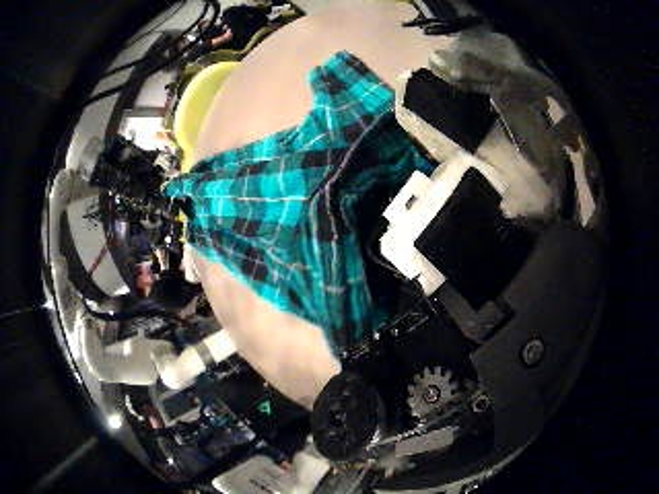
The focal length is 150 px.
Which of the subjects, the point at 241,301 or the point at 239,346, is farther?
the point at 239,346

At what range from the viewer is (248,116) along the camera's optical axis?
0.20m

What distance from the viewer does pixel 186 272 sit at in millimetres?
1168

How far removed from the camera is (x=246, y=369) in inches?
18.85

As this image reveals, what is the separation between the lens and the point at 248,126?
0.20 meters

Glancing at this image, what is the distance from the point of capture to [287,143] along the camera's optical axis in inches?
5.79

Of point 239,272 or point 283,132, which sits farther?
point 239,272

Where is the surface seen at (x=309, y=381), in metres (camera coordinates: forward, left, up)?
(0.223, 0.027, -0.255)

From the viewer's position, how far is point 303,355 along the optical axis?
0.21m

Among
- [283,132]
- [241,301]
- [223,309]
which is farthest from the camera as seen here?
[223,309]

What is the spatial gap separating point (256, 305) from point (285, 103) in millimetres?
321

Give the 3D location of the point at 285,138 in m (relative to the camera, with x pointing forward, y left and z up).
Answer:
(0.150, 0.044, 0.116)

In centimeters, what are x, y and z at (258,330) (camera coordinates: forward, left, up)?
(26.7, 13.1, -17.3)

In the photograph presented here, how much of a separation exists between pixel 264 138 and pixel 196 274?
1.64 m

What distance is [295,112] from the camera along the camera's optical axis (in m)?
0.16

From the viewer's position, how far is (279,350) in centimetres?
24.7

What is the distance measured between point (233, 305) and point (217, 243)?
0.15 m

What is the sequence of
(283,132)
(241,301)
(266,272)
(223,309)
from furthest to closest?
1. (223,309)
2. (241,301)
3. (266,272)
4. (283,132)

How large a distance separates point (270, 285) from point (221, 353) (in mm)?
469

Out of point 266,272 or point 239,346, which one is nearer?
point 266,272

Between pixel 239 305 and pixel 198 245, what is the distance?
177mm

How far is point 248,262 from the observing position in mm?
209

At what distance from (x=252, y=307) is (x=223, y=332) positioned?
365mm
